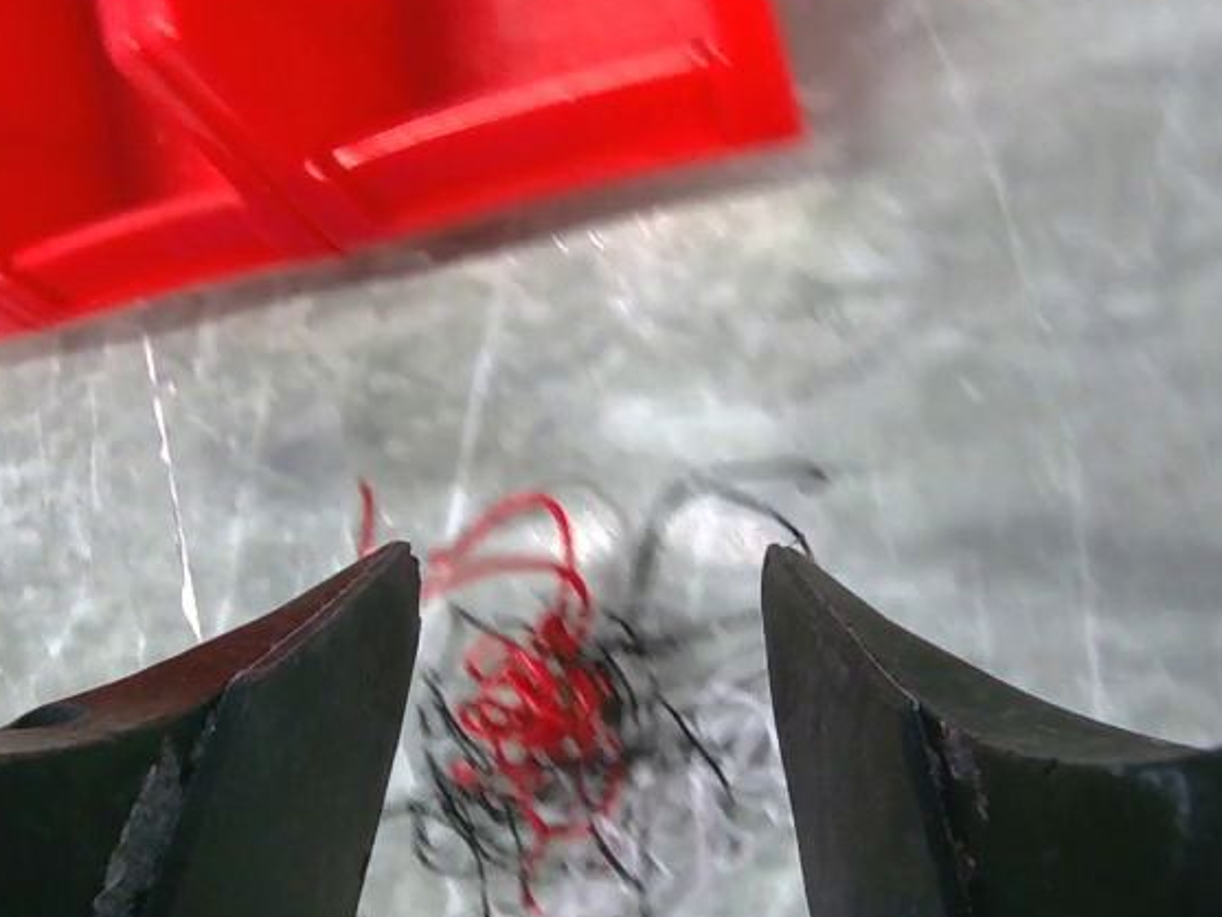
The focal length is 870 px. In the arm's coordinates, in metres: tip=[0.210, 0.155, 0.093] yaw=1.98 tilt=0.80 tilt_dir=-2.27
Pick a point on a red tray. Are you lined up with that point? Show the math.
Red tray: pixel (152, 134)
Where the gripper would land if lowered straight down: (735, 474)
Offset right in the picture: about -0.195 m
Offset up in the picture: about 0.098 m
Picture right, in the arm's axes = (cos(yaw), sin(yaw)) = (cos(1.98), sin(1.98)) = (-0.398, 0.917)
Picture up, in the arm's axes = (-sin(yaw), cos(yaw)) = (-0.917, -0.398)
Move = offset right * picture right + offset up * picture up = -0.195 * (-0.398, 0.917) + 0.098 * (-0.917, -0.398) = (-0.012, -0.218) m
New position = tip + move = (0.210, 0.155) + (-0.012, -0.218) = (0.198, -0.063) m
Length of the move = sqrt((-0.012)^2 + (-0.218)^2) = 0.218 m
Lined up (within 0.02 m)? 0.218 >= 0.02, so no
